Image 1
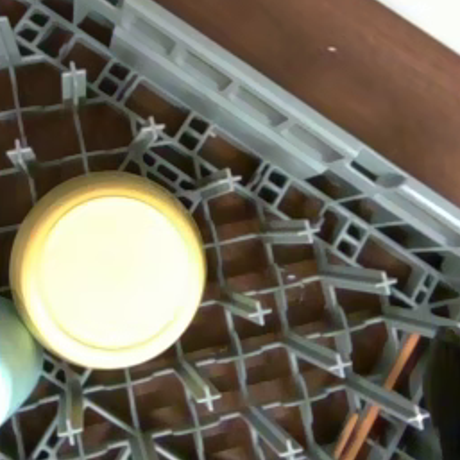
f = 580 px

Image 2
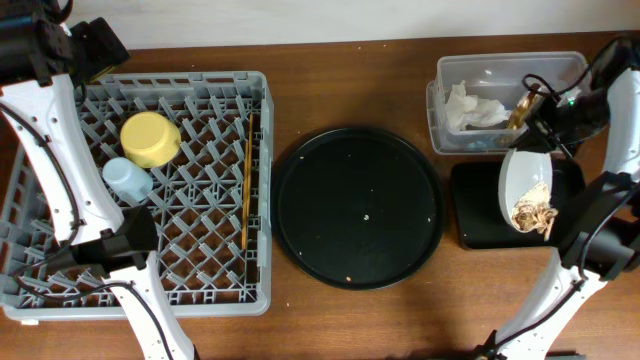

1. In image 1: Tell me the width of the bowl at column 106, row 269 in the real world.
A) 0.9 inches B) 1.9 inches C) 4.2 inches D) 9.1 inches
C
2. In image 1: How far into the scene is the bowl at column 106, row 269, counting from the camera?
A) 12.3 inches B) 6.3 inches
A
